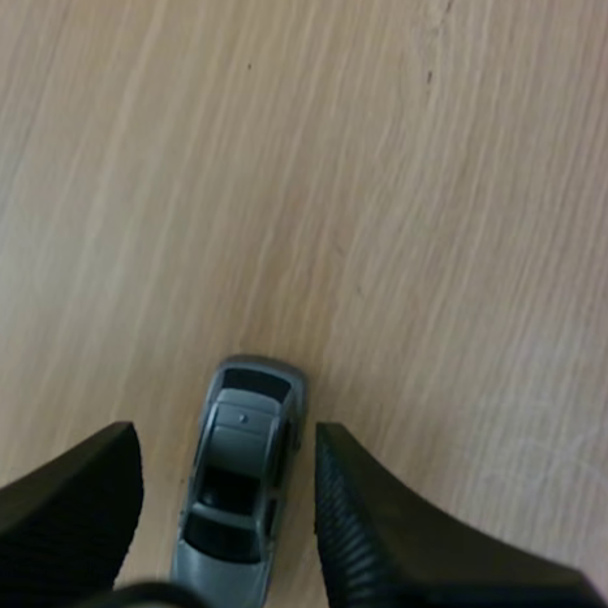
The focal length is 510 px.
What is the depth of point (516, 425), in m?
0.136
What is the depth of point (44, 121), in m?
0.156
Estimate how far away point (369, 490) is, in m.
0.090
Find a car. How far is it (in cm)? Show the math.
Location: (253, 415)
Edges: (191, 474), (284, 493)
Span in the image = sqrt((284 - 191)^2 + (493 - 474)^2) = 95 px
Real span: about 2.4 cm
Distance = focal length * real span / span in the image = 510 * 2.4 / 95 = 12.9 cm
